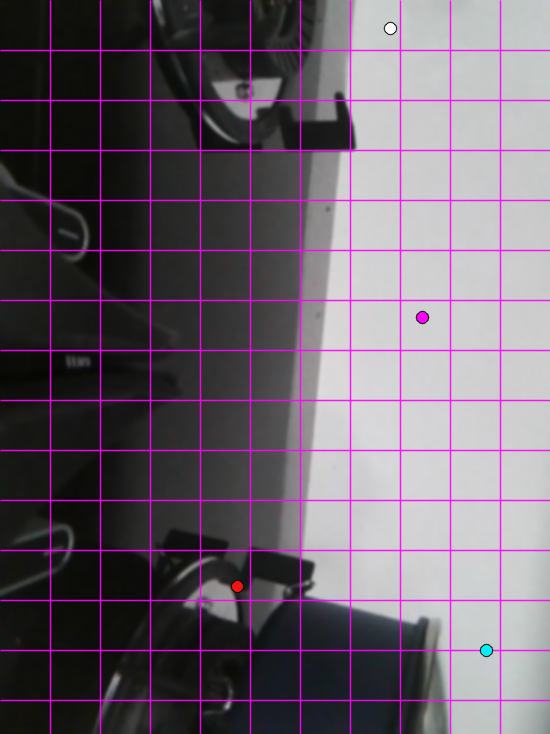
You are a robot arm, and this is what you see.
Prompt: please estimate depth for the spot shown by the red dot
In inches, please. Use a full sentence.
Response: The distance between the lens and the spot shown by the red dot is 15.7 inches.

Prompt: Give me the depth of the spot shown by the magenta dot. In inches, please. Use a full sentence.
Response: The depth of the spot shown by the magenta dot is 21.4 inches.

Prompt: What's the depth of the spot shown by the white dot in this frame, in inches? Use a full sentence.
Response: The estimated depth of the spot shown by the white dot from the camera is 21.1 inches.

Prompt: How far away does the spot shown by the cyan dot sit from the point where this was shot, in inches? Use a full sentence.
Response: Along the camera's viewing axis, the spot shown by the cyan dot is 21.5 inches out.

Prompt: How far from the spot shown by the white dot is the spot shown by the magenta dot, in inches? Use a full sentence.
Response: The vector from the spot shown by the magenta dot to the spot shown by the white dot has a length of 10.7 inches.

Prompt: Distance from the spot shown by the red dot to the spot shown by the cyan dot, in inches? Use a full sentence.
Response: The real-world distance between the spot shown by the cyan dot and the spot shown by the red dot is approximately 11.5 inches.

